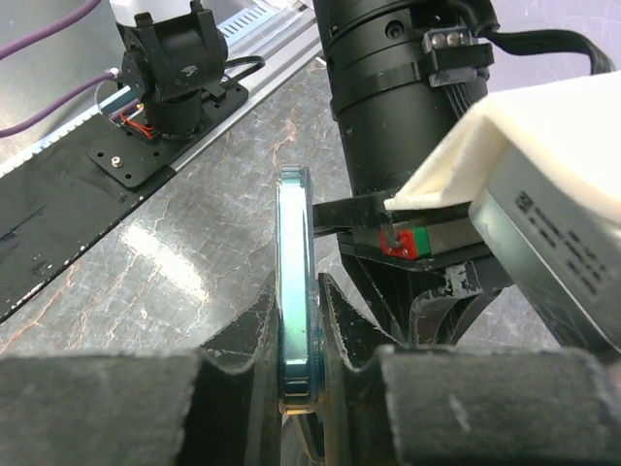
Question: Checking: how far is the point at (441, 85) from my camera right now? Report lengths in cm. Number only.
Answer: 12.7

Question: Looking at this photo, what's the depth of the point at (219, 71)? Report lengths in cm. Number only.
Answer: 35.6

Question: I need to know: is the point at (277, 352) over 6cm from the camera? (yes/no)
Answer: yes

